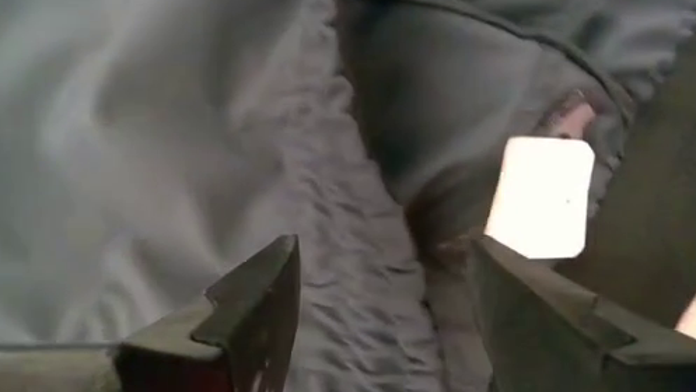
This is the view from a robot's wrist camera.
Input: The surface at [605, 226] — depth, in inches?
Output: 6.3 in
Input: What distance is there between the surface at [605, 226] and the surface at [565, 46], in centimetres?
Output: 6.3 cm
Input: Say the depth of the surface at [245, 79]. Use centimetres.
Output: 15.9 cm
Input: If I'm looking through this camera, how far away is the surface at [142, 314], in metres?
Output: 0.168 m
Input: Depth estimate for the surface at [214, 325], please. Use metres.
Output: 0.063 m
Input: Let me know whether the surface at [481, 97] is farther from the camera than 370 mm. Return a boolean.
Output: false
